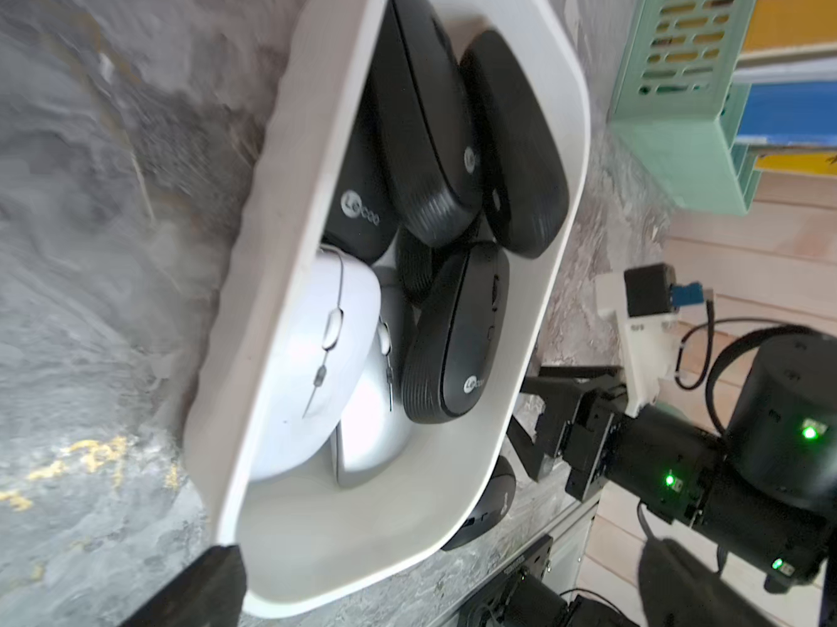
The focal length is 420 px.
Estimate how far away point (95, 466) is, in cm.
15.3
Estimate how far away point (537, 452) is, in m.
0.285
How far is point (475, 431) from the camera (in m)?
0.254
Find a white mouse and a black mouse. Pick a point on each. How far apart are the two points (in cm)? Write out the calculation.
White mouse: at (332, 328), depth ≈ 15.7 cm
Black mouse: at (491, 508), depth ≈ 34.8 cm
Gap across the image ≈ 16.6 cm
Depth gap = 34.8 − 15.7 = 19.1 cm
Straight-line distance = √(gap across the image² + depth gap²) = √(16.6² + 19.1²) = 25.3 cm
